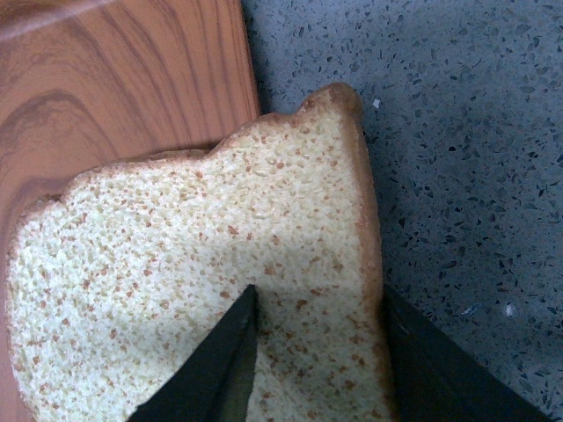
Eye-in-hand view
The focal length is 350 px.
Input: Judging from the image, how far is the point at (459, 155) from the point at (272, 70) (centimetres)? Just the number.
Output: 7.2
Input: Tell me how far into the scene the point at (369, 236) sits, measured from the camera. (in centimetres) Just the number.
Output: 8.8
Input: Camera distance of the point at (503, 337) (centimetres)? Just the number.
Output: 11.4
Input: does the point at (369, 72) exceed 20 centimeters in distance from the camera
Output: No.
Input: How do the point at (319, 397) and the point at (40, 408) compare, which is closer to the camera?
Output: point at (319, 397)
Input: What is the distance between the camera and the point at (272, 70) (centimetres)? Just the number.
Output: 12.9
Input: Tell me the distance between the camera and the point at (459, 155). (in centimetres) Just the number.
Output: 11.6
